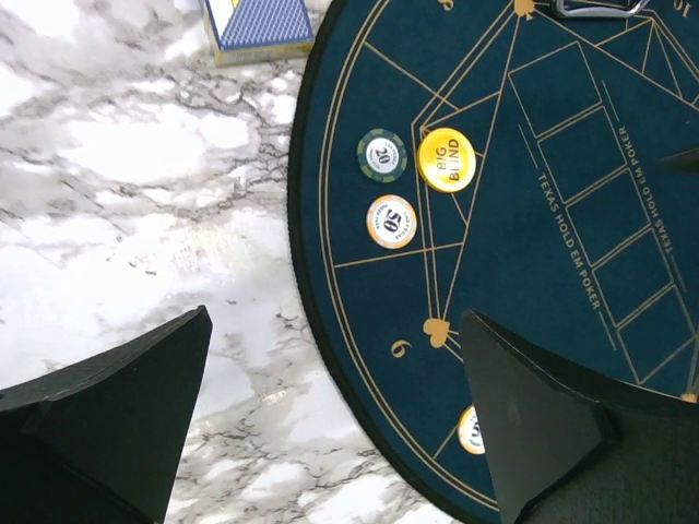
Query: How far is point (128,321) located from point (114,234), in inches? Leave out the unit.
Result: 2.2
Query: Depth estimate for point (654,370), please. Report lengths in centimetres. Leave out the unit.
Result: 40.9
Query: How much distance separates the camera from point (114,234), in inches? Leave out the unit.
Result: 10.5
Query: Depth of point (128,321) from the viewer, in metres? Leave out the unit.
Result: 0.269
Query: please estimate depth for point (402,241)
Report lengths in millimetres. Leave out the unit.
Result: 323
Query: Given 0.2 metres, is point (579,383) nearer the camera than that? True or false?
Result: True
